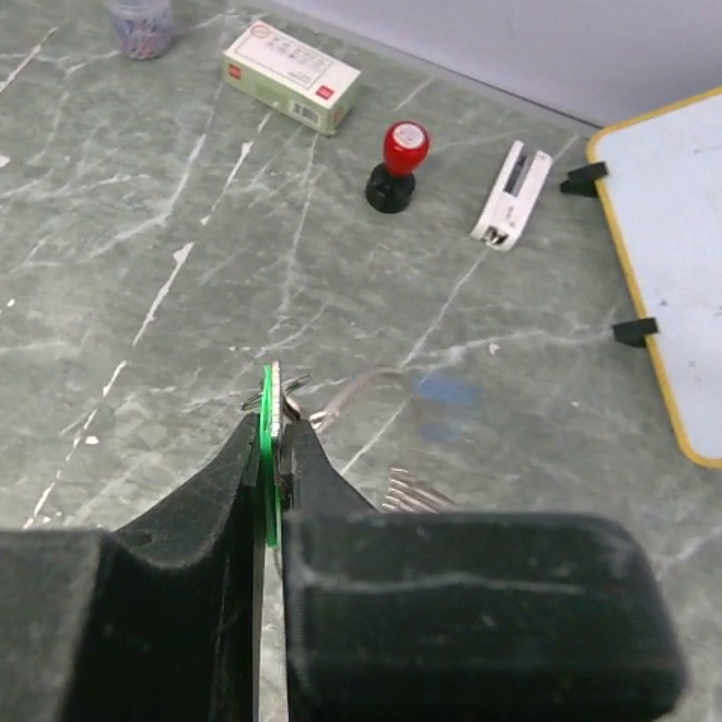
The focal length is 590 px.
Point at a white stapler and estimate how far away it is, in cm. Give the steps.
Position in the image: (521, 179)
Edge pixels: (490, 247), (532, 155)
Span in the image = √((532 − 490)² + (247 − 155)²) = 101 px
True span ≈ 9.2 cm
Distance = focal length × true span / span in the image = 590 × 9.2 / 101 = 53.7 cm
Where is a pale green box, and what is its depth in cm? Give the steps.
Position in the image: (300, 81)
Edge pixels: (232, 47), (351, 107)
Span in the image = √((351 − 232)² + (107 − 47)²) = 133 px
True span ≈ 11.7 cm
Distance = focal length × true span / span in the image = 590 × 11.7 / 133 = 51.9 cm
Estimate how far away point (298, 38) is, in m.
0.582
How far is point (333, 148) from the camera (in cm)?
53.2
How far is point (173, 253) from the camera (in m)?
0.480
